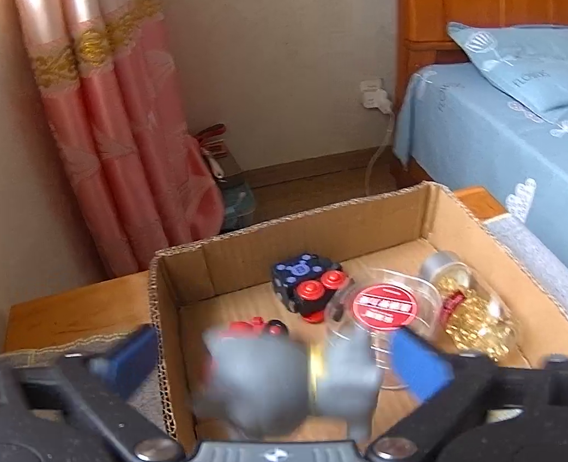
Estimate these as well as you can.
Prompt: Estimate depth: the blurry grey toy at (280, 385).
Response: 4.5 in

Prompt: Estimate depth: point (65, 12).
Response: 16.7 in

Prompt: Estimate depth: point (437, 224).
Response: 14.0 in

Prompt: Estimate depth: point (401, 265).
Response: 14.0 in

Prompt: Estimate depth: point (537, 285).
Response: 9.5 in

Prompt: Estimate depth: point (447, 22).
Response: 41.7 in

